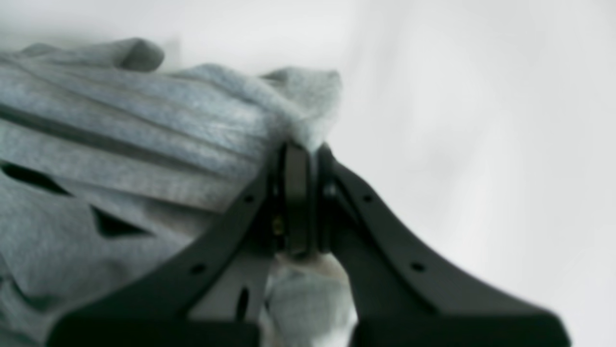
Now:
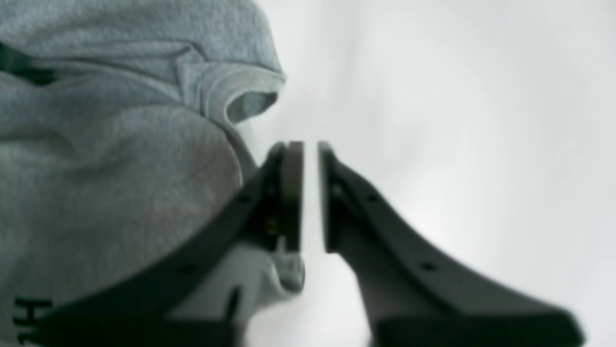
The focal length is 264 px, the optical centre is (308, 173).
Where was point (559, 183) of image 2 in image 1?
[558, 267]
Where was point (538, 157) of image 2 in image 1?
[532, 238]
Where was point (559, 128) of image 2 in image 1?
[555, 205]
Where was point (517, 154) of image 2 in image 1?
[508, 235]
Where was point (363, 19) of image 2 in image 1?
[342, 97]
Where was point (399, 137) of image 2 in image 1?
hidden
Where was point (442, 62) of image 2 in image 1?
[424, 138]
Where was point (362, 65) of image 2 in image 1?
[340, 144]
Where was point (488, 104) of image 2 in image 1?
[475, 181]
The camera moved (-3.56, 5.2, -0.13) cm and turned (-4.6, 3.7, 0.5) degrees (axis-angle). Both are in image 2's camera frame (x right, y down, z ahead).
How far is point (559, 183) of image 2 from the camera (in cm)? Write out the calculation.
Match in image 1: (558, 267)
Lens distortion: small
Without the rotation = (558, 267) rotated by (4.6, -3.7, -0.5) degrees = (523, 237)
Shift in y = 237 - 183 = 54 px
Pixels from centre = 237 - 173 = 64 px
Depth = (focal length * move down - pixels from centre * move ahead) / shift = (264 * 5.2 - 64 * (-0.13)) / 54 = (1372.8 - (-8.32)) / 54 = 1381.12 / 54 = 25.6 cm
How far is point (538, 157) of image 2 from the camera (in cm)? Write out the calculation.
Match in image 1: (532, 238)
Lens distortion: small
Without the rotation = (532, 238) rotated by (4.6, -3.7, -0.5) degrees = (501, 212)
Shift in y = 212 - 157 = 55 px
Pixels from centre = 212 - 173 = 39 px
Depth = (focal length * move down - pixels from centre * move ahead) / shift = (264 * 5.2 - 39 * (-0.13)) / 55 = (1372.8 - (-5.07)) / 55 = 1377.87 / 55 = 25.1 cm
